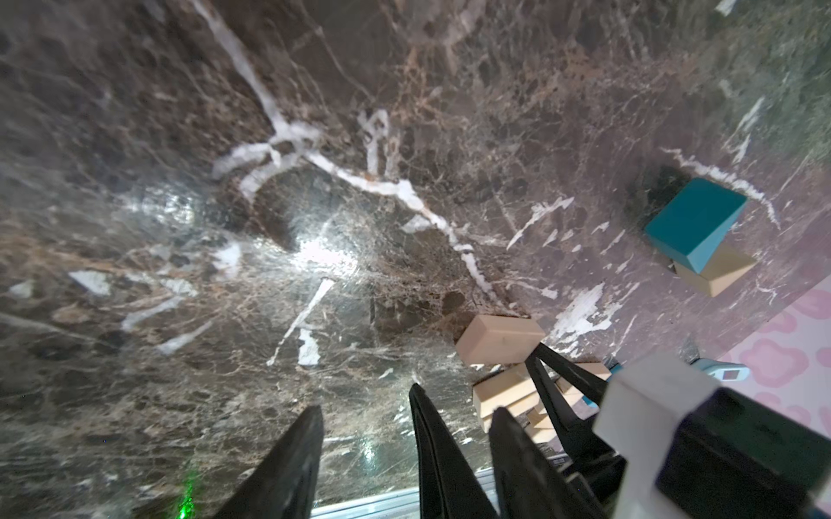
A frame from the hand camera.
If the end effector should aim straight at the teal rectangular block, what in-plane move is needed?
Right: 6.9 in, up: 0.9 in.
How far to go forward till I'm level with the teal rectangular block?
Around 4.1 in.
